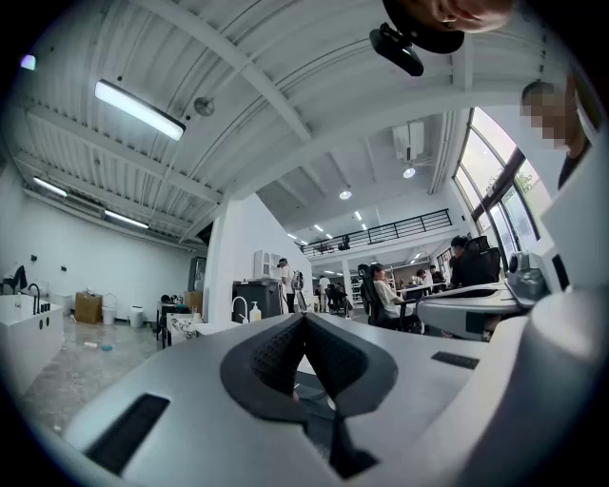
Compute the depth of point <431, 185> in camera coordinates. Use meters. Round it.
Answer:
5.2 metres
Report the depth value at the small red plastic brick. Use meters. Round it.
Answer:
I can't spot any small red plastic brick.
Give the pixel coordinates of the pump bottle.
Answer:
<254, 311>
How far does the camera sit from point <176, 230> (meters)? Round it.
Answer:
3.3 metres
